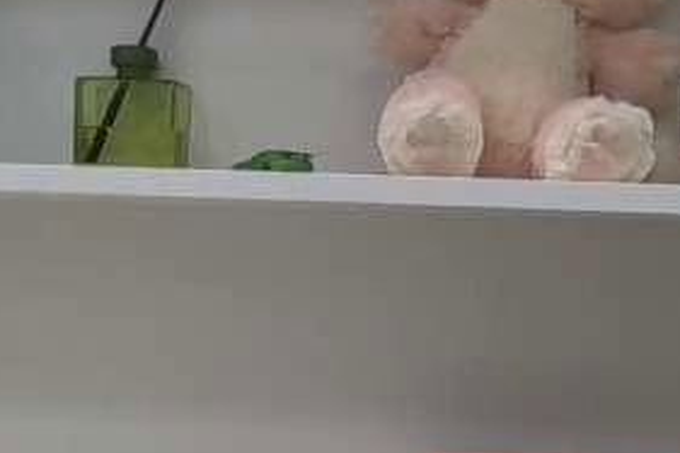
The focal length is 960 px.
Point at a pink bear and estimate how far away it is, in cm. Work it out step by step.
Pixel: (538, 78)
Opposite edges: (378, 18), (644, 27)
Size in pixels = √((644 − 378)² + (27 − 18)²) = 266 px
True size ≈ 21.3 cm
Depth = focal length × true size / size in pixels = 960 × 21.3 / 266 = 76.9 cm
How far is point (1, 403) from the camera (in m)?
0.882
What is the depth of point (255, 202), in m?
0.607
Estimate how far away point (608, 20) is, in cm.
74.3
